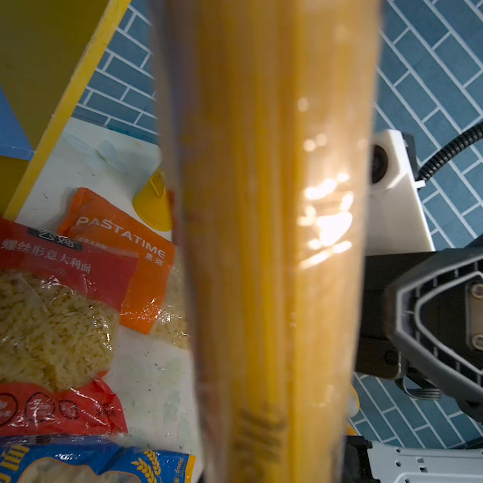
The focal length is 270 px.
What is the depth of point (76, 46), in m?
0.209
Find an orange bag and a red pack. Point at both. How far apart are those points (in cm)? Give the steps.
Orange bag: pixel (94, 223), depth ≈ 38.1 cm
Red pack: pixel (6, 358), depth ≈ 22.1 cm
Offset across the image ≈ 12.8 cm
Depth offset = 38.1 − 22.1 = 16.0 cm
Distance = √(offset across the image² + depth offset²) = √(12.8² + 16.0²) = 20.5 cm
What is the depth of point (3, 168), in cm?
26.8
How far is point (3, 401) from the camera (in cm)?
20.6
